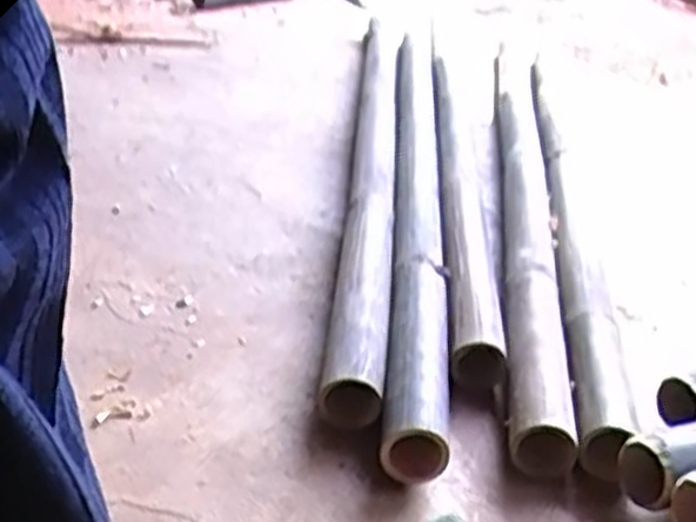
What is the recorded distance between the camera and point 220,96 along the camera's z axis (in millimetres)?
1738

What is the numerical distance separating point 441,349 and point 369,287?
0.122 meters

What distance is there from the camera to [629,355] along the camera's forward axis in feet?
3.720

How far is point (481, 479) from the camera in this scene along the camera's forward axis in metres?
0.833

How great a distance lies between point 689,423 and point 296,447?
1.149 feet

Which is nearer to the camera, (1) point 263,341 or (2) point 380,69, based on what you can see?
(1) point 263,341

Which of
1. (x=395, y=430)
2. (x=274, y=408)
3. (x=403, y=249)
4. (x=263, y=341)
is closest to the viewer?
(x=395, y=430)

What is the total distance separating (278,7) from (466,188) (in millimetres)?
1037

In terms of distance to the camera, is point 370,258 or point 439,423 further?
point 370,258

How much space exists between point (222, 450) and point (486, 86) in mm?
1260

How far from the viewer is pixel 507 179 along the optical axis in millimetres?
1403

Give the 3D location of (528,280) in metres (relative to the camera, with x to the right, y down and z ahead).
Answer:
(0.206, 0.022, 1.063)

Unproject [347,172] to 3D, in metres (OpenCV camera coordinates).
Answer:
(-0.001, -0.129, 1.358)

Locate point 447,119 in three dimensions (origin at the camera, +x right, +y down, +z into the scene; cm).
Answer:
(16.4, -23.3, 153.8)

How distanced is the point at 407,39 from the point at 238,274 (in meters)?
1.057

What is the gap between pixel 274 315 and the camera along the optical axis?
3.430ft

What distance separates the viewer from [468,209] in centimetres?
127.9

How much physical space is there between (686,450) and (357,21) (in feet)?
4.981

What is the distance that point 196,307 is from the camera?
102.8 centimetres

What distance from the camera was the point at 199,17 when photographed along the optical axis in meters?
2.063

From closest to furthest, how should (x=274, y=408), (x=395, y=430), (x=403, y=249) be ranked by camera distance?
(x=395, y=430), (x=274, y=408), (x=403, y=249)

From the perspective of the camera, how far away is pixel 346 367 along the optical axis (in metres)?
0.868

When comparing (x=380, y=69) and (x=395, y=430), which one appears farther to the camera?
(x=380, y=69)
